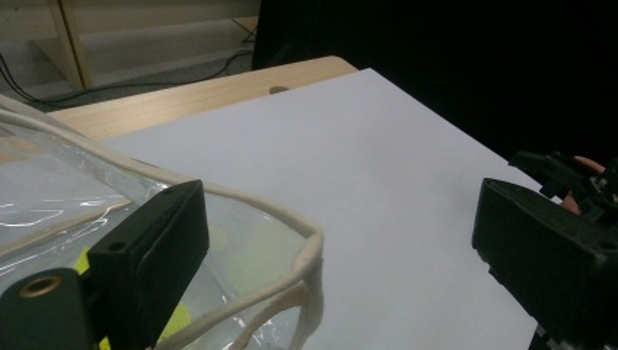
What distance separates the spot at pixel (228, 165) from the camera? 416 millimeters
Depth of the spot at pixel (85, 15) from the viewer? 1271 millimeters
Need the closer of the spot at pixel (18, 200) and the spot at pixel (80, 60) to the camera. the spot at pixel (18, 200)
Of the spot at pixel (54, 191) and the spot at pixel (413, 51), which sits deeper in the scene? the spot at pixel (413, 51)
what is distance of the spot at pixel (35, 86) to the camera 1364 millimeters
How far is the spot at pixel (54, 191) located from the spot at pixel (35, 86)? 1451 millimeters
